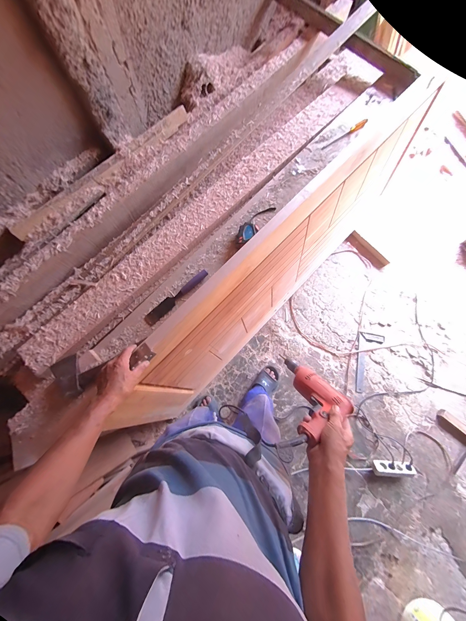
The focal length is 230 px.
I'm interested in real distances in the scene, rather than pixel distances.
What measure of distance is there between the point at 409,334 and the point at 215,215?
1344mm

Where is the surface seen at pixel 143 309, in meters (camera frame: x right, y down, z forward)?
(-0.286, -0.004, 0.740)

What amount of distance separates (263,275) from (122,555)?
778mm

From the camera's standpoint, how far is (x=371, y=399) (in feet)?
4.232

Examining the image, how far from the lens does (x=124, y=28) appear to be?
69.6 centimetres

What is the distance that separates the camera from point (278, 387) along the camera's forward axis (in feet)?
4.340

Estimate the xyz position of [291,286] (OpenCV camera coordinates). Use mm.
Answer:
(323, -134, 1287)

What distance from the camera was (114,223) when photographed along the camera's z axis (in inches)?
32.15

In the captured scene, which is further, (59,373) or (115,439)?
(115,439)

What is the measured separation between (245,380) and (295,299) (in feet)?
1.886

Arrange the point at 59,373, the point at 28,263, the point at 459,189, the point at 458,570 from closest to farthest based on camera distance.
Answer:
the point at 59,373 < the point at 28,263 < the point at 458,570 < the point at 459,189

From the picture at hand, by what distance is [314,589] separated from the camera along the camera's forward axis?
1.054 ft

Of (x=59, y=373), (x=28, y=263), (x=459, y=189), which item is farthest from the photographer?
(x=459, y=189)

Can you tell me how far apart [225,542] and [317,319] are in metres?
1.303

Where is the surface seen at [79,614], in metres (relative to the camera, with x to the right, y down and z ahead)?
(-0.102, 0.203, 0.155)

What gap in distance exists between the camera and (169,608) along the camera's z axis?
16.4 centimetres

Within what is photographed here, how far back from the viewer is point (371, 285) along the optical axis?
146.0 centimetres

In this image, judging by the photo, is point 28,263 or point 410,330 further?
point 410,330

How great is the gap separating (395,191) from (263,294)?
1.235m

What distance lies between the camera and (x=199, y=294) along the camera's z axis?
25.51 inches

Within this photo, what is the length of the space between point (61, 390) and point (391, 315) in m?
1.650

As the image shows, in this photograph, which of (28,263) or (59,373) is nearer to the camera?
(59,373)

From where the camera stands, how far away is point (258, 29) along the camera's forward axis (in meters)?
1.075
